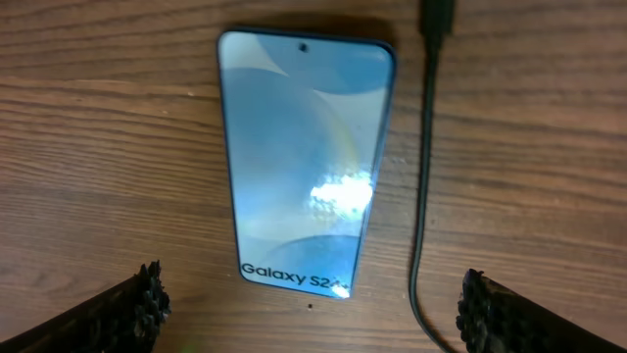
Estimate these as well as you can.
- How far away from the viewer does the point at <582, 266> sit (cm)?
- 17.2 cm
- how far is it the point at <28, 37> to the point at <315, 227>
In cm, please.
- 17.1 cm
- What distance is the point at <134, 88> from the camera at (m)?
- 0.159 m
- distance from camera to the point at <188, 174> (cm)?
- 18.3 cm
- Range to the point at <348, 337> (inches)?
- 9.6 in
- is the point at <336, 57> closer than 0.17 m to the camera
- yes
